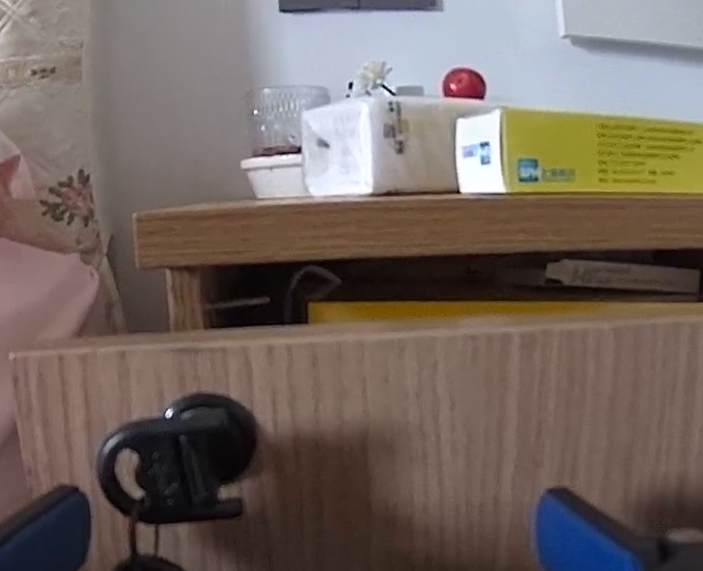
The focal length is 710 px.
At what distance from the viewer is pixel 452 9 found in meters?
0.723

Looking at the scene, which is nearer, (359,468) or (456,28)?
(359,468)

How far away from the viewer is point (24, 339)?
0.376 metres

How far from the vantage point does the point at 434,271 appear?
40.3 centimetres

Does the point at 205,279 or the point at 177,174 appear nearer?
the point at 205,279

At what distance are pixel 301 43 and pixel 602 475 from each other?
0.638m

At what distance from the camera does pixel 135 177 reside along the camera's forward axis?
71.6cm

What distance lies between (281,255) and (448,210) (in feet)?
0.241

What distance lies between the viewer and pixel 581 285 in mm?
419

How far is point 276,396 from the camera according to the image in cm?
15.7

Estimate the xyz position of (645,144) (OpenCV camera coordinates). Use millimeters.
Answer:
(148, -72, 332)

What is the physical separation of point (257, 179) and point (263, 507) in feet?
1.204

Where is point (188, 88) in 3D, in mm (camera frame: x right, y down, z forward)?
(-169, -209, 710)

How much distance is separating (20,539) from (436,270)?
0.324 meters

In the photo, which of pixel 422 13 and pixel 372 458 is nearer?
pixel 372 458

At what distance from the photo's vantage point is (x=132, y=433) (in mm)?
136

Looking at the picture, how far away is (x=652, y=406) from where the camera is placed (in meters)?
0.163

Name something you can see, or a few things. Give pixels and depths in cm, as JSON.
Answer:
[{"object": "tissue pack", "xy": [374, 146], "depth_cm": 37.6}, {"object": "key", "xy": [173, 455], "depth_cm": 13.7}]
